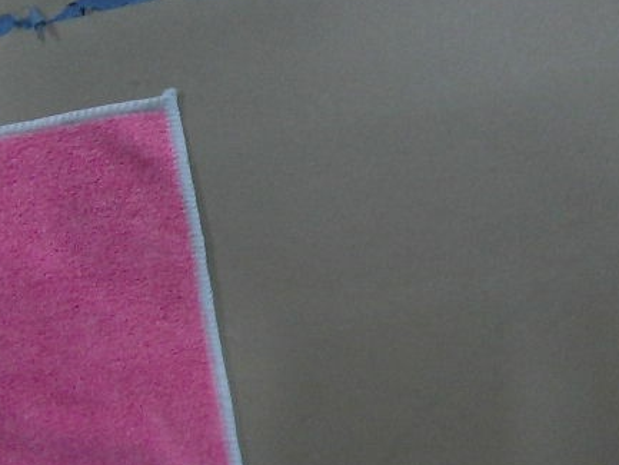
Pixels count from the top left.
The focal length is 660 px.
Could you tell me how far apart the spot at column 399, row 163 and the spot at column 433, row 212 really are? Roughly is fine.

1 inch

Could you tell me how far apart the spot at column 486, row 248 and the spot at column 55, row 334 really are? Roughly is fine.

8 inches

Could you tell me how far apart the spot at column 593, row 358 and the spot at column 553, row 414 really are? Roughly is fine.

1 inch

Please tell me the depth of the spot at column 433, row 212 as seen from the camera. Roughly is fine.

11 inches

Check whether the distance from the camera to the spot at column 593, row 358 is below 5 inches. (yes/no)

No

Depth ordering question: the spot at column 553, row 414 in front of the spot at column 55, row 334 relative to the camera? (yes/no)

Yes

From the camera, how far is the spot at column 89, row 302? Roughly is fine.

12 inches

